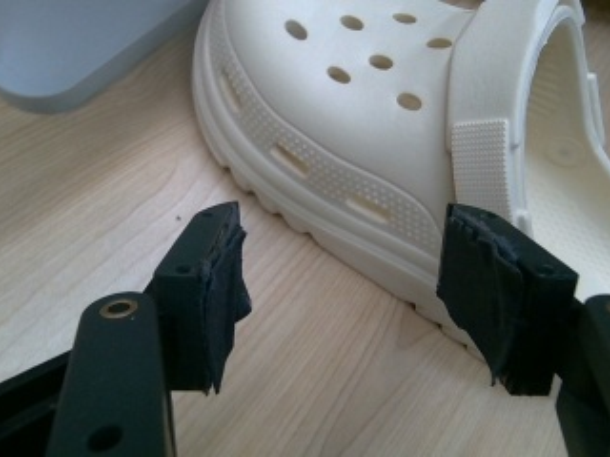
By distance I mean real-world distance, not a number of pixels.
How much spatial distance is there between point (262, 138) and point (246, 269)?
0.186 ft

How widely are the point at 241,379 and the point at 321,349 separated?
0.036 metres

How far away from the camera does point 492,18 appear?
5.24 inches

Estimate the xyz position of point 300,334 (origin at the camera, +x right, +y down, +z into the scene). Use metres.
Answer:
(-0.002, 0.045, 0.177)

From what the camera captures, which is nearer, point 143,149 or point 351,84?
point 351,84

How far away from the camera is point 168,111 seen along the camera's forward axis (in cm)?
19.9

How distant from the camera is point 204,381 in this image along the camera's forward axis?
76 mm

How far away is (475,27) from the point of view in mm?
135

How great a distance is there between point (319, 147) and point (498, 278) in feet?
0.294

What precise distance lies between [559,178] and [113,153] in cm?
20.4

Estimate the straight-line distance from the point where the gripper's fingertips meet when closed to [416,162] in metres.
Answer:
0.049

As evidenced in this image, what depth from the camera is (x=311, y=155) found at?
0.515 feet

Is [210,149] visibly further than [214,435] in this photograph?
Yes

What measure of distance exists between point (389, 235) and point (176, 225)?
0.091 meters

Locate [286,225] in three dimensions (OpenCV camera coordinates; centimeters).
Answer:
(-0.8, -0.1, 19.3)

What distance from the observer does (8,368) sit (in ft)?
0.477

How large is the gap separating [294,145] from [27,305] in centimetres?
11.8

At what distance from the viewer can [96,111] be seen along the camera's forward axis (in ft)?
0.620

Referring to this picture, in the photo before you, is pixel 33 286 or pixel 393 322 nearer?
pixel 33 286

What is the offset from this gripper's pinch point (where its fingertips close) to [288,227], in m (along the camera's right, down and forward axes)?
(-0.016, -0.002, 0.081)

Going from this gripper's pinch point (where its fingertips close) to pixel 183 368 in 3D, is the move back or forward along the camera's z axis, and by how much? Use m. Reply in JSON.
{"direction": "back", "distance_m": 0.036}

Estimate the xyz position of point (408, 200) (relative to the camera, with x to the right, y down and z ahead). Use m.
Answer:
(0.037, -0.010, 0.149)

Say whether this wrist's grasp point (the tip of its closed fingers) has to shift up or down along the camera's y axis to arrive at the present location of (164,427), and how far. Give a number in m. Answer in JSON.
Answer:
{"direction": "down", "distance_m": 0.022}

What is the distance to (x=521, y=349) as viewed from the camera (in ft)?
0.251

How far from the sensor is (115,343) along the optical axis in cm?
6.1
